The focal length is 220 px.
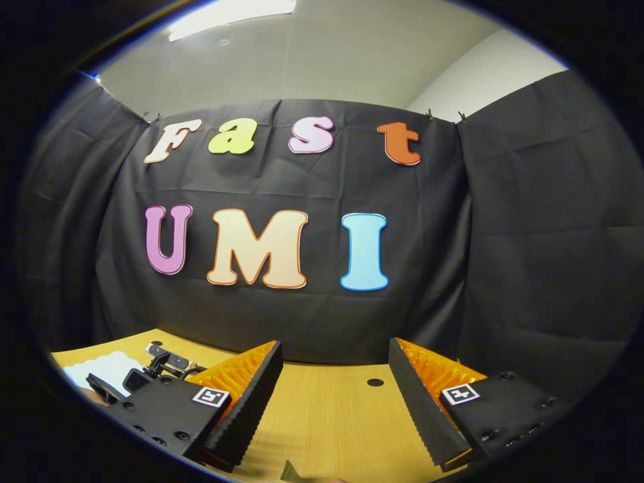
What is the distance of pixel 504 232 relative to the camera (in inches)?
23.33

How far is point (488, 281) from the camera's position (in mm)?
638

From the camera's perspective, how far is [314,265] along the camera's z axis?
726 mm

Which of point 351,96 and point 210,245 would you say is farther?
point 351,96

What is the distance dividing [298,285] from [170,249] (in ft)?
1.791

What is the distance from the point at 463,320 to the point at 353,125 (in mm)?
1111

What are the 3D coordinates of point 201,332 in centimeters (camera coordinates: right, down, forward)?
(-48.3, 39.7, 67.6)

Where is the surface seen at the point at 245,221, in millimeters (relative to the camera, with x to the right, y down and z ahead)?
(-276, -81, 733)

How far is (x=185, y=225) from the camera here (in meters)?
0.690

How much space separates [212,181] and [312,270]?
56.4 centimetres

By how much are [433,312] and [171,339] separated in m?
1.119

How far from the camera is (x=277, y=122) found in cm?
83.3

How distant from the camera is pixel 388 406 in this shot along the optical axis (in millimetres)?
400

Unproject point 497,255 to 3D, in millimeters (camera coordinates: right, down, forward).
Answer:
(668, 54, 617)

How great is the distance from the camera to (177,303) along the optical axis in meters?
0.675

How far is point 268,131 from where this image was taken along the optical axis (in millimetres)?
815

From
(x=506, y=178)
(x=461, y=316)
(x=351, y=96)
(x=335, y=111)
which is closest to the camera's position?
(x=506, y=178)

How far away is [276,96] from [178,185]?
195.6 centimetres

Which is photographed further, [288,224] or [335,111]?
[335,111]

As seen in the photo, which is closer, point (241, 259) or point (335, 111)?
point (241, 259)

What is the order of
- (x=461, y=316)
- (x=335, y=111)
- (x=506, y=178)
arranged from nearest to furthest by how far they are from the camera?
(x=506, y=178) → (x=461, y=316) → (x=335, y=111)

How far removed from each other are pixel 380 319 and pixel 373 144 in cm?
80.7

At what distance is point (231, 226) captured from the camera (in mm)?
726
